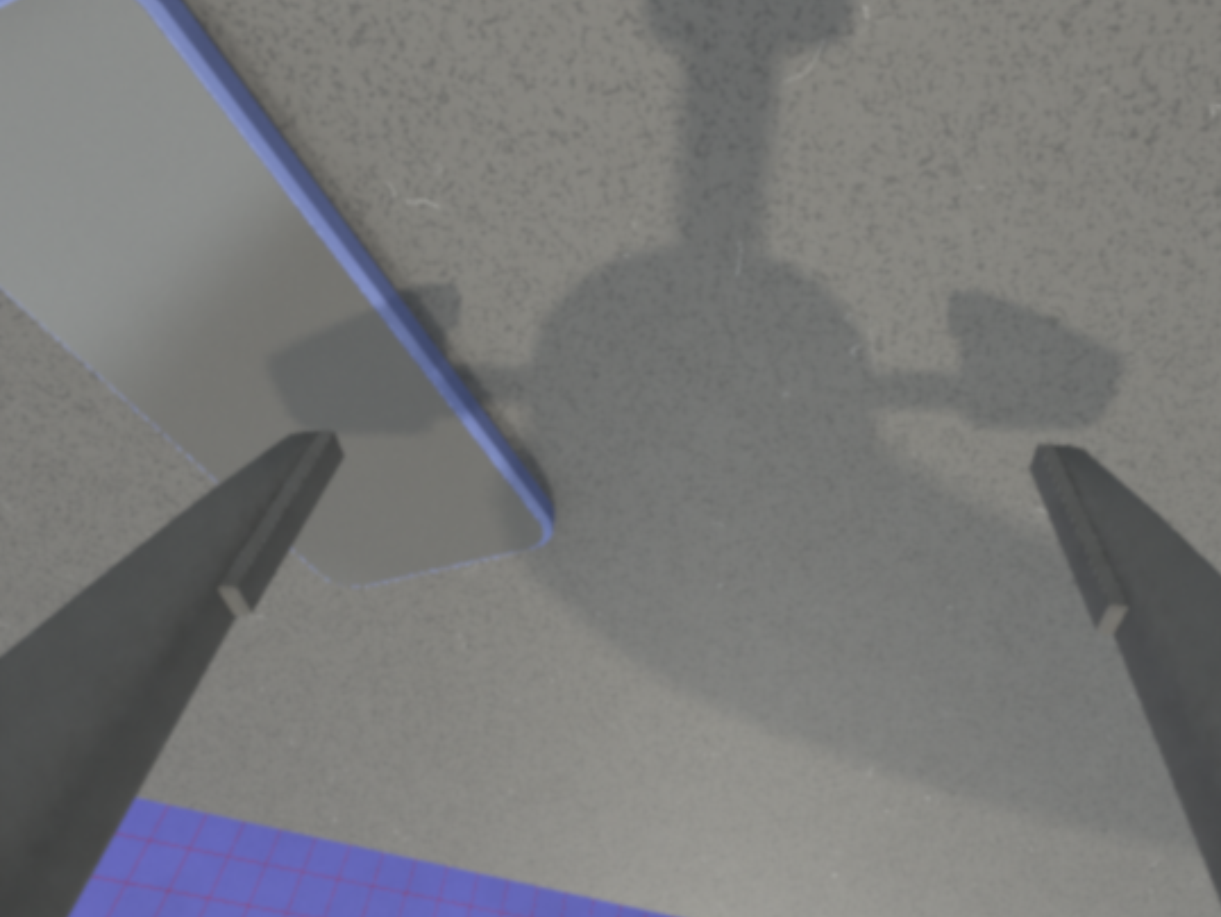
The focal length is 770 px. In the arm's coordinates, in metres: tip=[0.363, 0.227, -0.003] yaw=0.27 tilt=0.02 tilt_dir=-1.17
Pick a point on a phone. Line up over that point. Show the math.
Phone: at (228, 280)
Spot straight below the gripper: (702, 233)
Offset right in the image ≈ -0.101 m
Offset up in the image ≈ -0.008 m
Image right, in the arm's axes = (cos(yaw), sin(yaw)) = (cos(0.27), sin(0.27)) = (0.964, 0.267)
Image up, in the arm's axes = (-sin(yaw), cos(yaw)) = (-0.267, 0.964)
Move = offset right * image right + offset up * image up = -0.101 * (0.964, 0.267) + (-0.008) * (-0.267, 0.964) = (-0.095, -0.035) m
New position = tip + move = (0.363, 0.227) + (-0.095, -0.035) = (0.268, 0.192) m
Length of the move = sqrt((-0.095)^2 + (-0.035)^2) = 0.101 m
Lined up already (within 0.02 m)? 0.101 >= 0.02, so no
